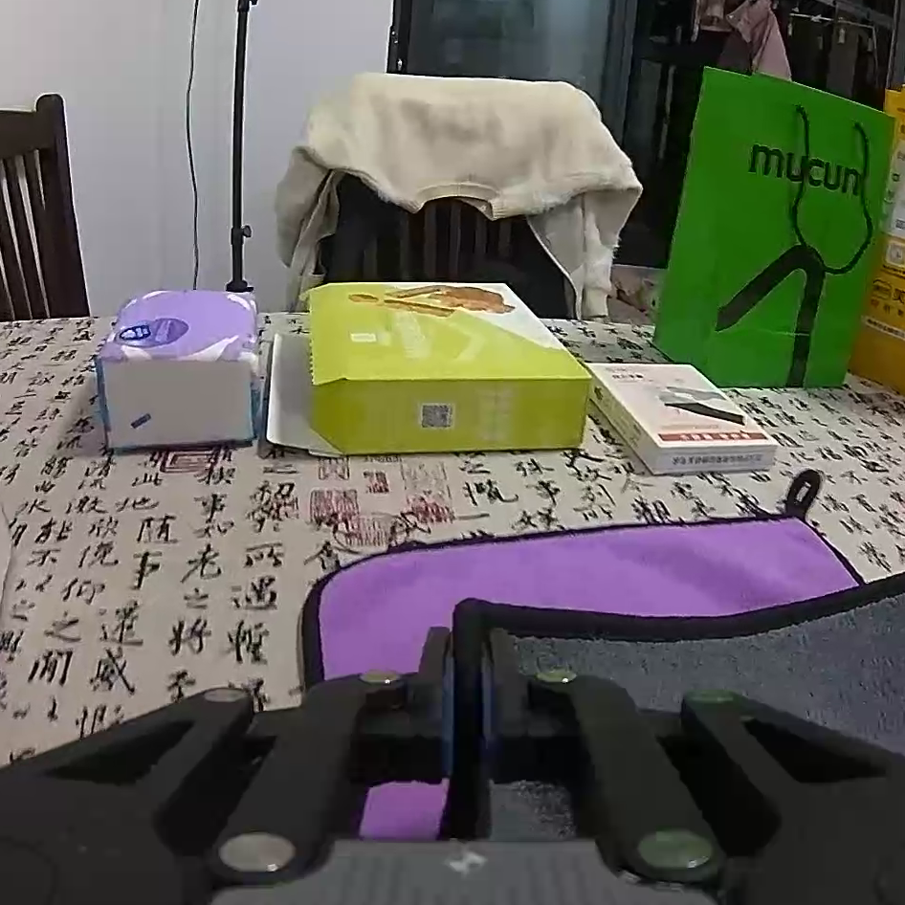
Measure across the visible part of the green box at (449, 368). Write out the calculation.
Physical size ≈ 16.7 cm
Endpoints: (311, 368), (584, 368)
Apparent size = 584 - 311 = 273 px
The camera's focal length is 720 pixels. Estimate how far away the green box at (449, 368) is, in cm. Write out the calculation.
Depth = focal length · physical size / apparent size = 720 · 16.7 / 273 = 44.0 cm
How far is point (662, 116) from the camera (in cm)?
298.2
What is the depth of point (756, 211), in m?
0.514
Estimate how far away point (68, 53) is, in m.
0.924
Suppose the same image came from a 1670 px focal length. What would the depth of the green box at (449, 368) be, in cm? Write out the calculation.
Depth = focal length · physical size / apparent size = 1670 · 16.7 / 273 = 102.2 cm
